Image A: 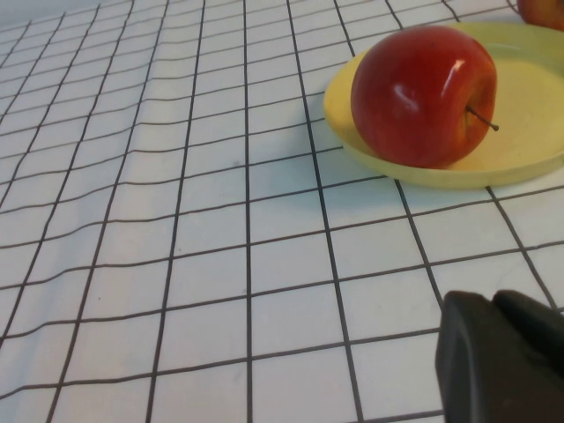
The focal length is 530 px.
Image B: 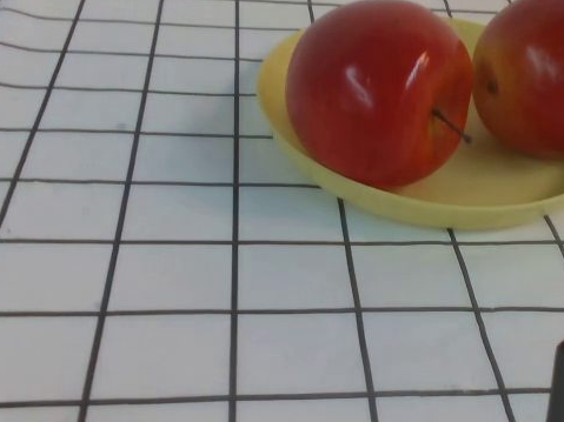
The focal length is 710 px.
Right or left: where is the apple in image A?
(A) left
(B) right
(B) right
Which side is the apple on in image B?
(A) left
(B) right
(B) right
